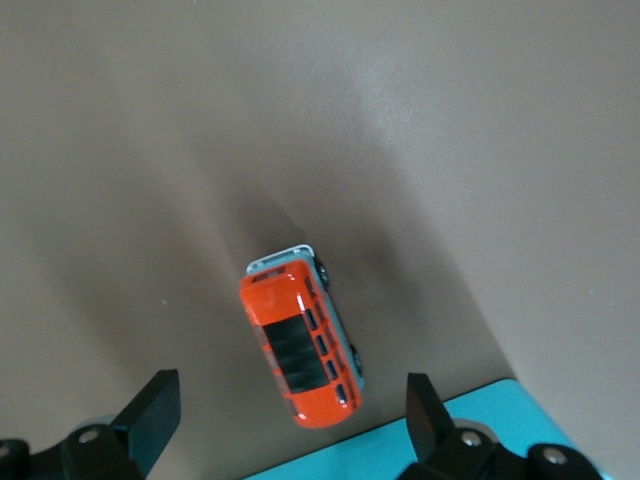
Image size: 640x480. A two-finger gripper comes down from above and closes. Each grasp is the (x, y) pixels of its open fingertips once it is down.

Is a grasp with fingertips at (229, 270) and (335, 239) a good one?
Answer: No

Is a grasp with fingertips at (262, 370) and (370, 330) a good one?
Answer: Yes

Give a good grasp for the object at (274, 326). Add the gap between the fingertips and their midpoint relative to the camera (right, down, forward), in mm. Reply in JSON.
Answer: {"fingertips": [[255, 353], [367, 322]], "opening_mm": 84, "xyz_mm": [-9, 68, 274]}

